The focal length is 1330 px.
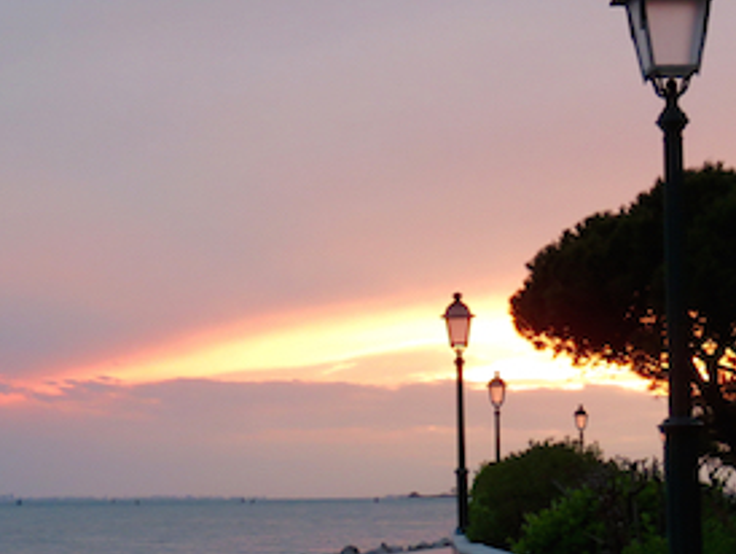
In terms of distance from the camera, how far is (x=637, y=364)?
92.6 ft

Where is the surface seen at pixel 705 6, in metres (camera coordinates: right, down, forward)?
(1.62, -1.30, 6.86)

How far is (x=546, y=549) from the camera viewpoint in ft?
36.7

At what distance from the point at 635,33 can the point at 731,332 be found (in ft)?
64.1

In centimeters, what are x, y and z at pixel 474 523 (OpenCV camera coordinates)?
(121, 282, 1527)

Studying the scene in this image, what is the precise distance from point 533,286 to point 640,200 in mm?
3452

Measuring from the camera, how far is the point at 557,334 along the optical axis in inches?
1152

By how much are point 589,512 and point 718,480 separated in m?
1.36

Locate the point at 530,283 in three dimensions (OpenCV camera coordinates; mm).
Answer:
(3572, 187, 30339)

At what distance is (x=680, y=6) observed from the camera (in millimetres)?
6844

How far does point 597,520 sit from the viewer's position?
10956mm

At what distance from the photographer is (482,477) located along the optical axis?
15.0 m

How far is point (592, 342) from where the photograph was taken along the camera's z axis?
28366 millimetres

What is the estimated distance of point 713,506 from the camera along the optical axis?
29.5 feet

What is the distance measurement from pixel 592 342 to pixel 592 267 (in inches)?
67.5

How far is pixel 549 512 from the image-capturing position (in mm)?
11364
